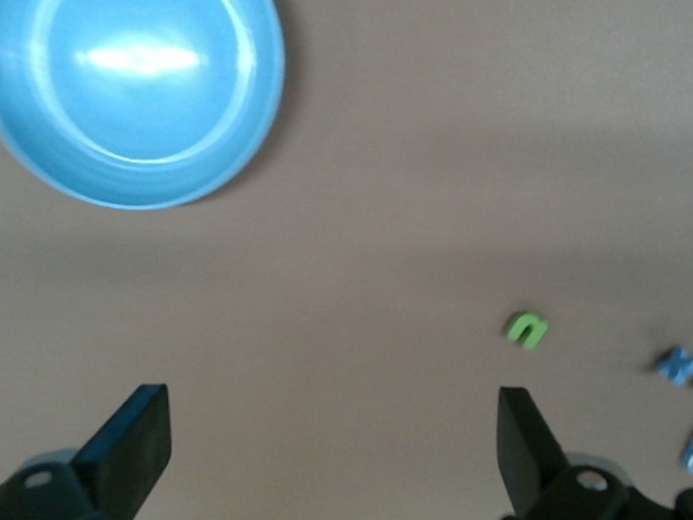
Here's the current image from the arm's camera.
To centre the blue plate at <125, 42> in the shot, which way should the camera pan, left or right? left
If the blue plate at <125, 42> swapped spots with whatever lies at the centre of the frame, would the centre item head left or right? left
